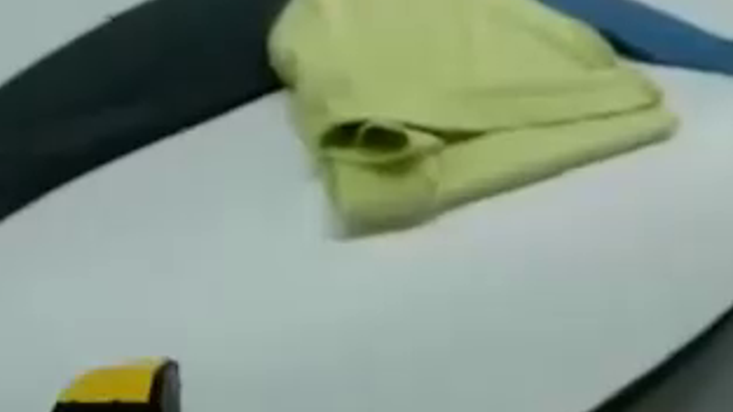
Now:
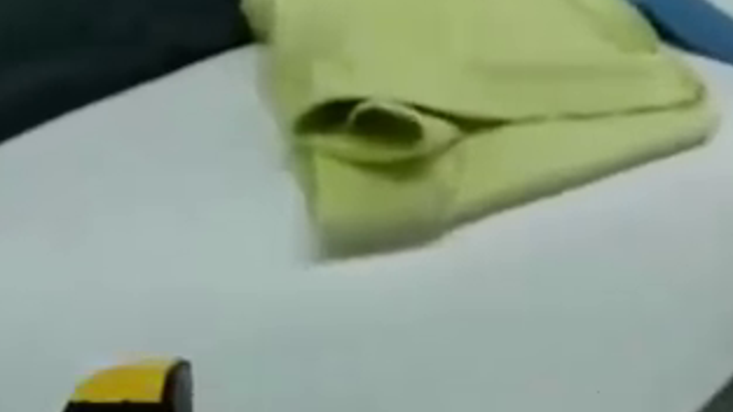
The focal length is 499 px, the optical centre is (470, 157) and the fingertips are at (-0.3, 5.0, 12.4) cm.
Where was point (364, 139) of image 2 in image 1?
[370, 149]
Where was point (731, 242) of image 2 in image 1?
[692, 218]
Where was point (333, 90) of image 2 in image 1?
[343, 115]
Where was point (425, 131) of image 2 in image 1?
[411, 140]
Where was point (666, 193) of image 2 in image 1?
[626, 180]
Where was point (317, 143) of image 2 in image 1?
[335, 155]
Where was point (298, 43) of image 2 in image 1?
[315, 84]
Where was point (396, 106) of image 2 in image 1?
[391, 124]
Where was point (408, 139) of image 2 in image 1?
[399, 145]
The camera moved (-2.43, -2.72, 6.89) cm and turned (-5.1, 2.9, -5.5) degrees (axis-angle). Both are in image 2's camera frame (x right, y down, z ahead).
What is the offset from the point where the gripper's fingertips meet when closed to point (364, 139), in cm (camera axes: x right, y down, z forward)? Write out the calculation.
Match in image 1: (370, 149)
Lens distortion: small
Without the rotation = (370, 149) rotated by (5.1, -2.9, 5.5) degrees = (346, 93)
Parallax in y = 93 − 139 = -46 px
Pixels from centre = 93 − 157 = -64 px
Depth = (focal length × move down − pixels from centre × move ahead) ÷ parallax = (499 × (-2.72) − (-64) × 6.89) ÷ (-46) = (-1357.28 − (-440.96)) ÷ (-46) = -916.32 ÷ (-46) = 19.9 cm
Right of the camera = (x − centre x) × depth ÷ focal length = (364 − 470) × 19.9 ÷ 499 = -4.2 cm
Down from the camera = (y − centre y) × depth ÷ focal length = (139 − 157) × 19.9 ÷ 499 = -0.7 cm
From the fingertips = (right, down, depth) − fingertips = (-4.2, -0.7, 19.9) − (-0.3, 5.0, 12.4) = (-3.9, -5.7, 7.5) cm
Between the fingers? no
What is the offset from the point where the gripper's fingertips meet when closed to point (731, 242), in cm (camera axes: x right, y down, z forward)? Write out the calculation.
Match in image 1: (692, 218)
Lens distortion: too large to triangulate
Depth ≈ 30.3 cm
Right of the camera ≈ 17.8 cm
Down from the camera ≈ 5.8 cm
From the fingertips = (right, down, depth) − fingertips = (17.8, 5.8, 30.3) − (-0.3, 5.0, 12.4) = (18.1, 0.8, 17.9) cm
Between the fingers? no
